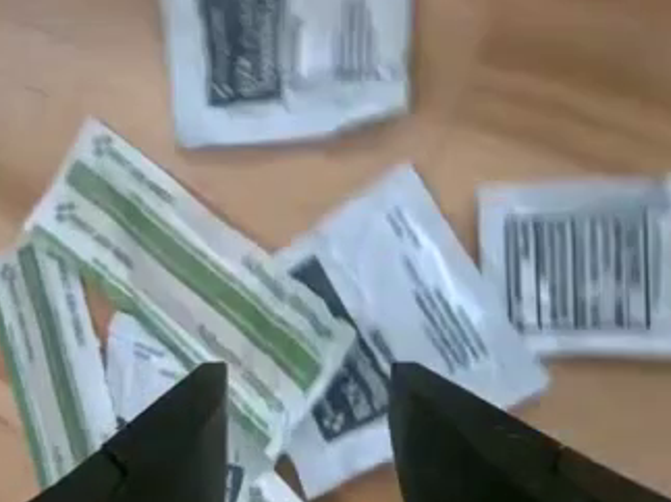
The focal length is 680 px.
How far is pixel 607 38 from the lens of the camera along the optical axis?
0.127 metres

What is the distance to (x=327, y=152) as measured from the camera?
14.4 centimetres

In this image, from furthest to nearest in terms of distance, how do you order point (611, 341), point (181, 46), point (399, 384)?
1. point (181, 46)
2. point (611, 341)
3. point (399, 384)

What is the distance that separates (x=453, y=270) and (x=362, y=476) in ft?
0.158

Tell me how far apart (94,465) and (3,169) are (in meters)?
0.129

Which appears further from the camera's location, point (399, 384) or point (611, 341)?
point (611, 341)

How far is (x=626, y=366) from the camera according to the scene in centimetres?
12.9

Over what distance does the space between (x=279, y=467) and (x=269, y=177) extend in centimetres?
6.6

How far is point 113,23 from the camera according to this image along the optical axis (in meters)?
0.159

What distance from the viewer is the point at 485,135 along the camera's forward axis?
0.440ft

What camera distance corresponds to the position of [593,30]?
0.419ft

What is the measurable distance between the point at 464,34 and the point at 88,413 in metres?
0.124

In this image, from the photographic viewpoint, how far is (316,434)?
0.481ft

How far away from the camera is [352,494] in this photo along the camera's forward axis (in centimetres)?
14.6

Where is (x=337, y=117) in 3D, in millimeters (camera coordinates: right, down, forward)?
(0, -28, 142)

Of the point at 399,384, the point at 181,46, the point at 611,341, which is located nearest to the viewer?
the point at 399,384

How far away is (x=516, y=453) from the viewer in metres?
0.075

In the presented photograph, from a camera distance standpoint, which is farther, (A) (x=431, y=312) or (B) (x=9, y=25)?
(B) (x=9, y=25)

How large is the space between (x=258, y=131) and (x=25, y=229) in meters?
0.071

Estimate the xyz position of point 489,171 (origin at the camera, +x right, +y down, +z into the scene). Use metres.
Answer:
(0.029, -0.015, 0.134)

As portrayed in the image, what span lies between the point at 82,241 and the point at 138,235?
0.057ft

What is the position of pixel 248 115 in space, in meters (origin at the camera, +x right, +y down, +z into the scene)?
(-0.019, -0.030, 0.148)

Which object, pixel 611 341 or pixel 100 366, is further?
pixel 100 366
